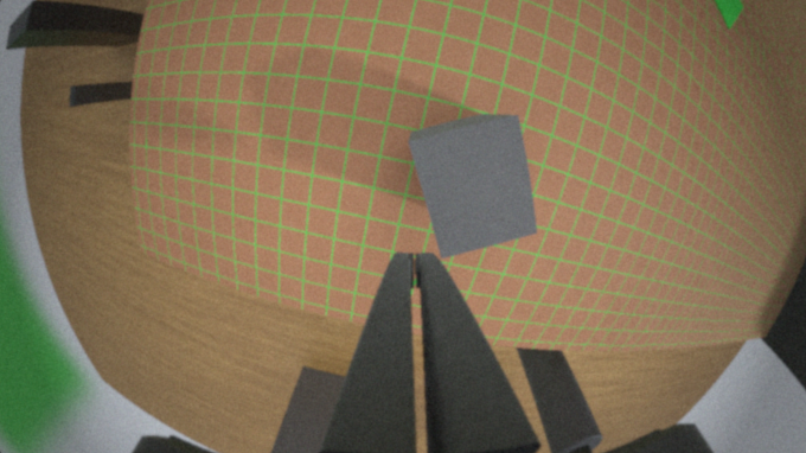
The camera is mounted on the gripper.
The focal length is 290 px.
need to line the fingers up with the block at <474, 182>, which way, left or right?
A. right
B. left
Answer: A
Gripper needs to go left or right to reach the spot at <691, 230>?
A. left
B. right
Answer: B
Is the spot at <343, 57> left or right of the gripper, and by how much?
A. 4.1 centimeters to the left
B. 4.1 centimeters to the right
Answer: A
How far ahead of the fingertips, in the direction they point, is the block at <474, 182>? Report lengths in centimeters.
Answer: 0.8 centimeters
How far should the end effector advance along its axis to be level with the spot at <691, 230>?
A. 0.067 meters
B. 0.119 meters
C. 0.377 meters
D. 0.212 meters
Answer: A
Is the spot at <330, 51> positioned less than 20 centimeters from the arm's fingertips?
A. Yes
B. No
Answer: A
